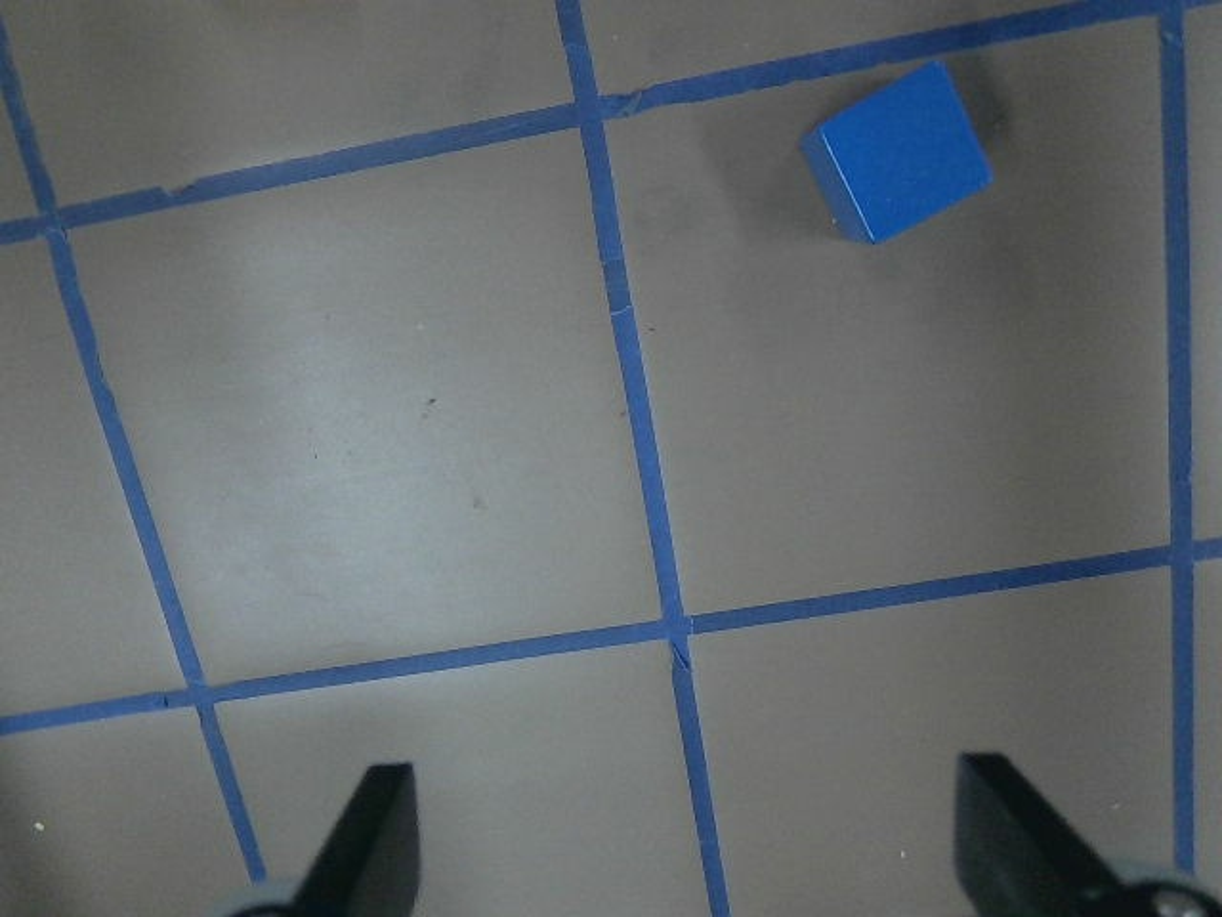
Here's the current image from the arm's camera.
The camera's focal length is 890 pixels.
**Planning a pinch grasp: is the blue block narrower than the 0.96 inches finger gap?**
nope

